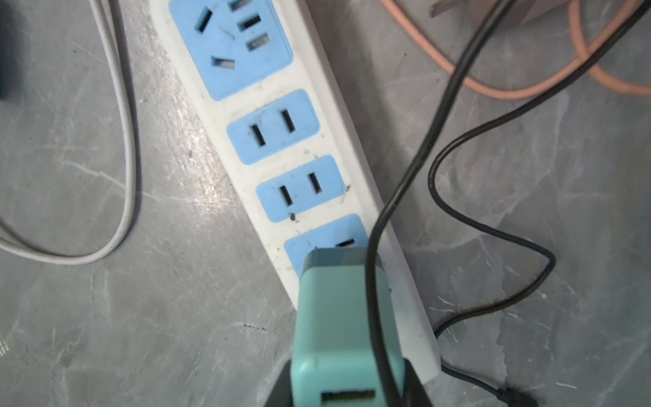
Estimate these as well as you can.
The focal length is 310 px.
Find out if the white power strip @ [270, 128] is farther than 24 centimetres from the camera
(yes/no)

No

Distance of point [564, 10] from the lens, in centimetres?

11.7 centimetres

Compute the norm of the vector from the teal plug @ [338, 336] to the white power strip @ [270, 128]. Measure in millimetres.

76 millimetres

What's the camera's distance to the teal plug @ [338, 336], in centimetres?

7.3 centimetres

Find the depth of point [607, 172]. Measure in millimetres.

133 millimetres

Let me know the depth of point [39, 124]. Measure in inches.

6.5 inches

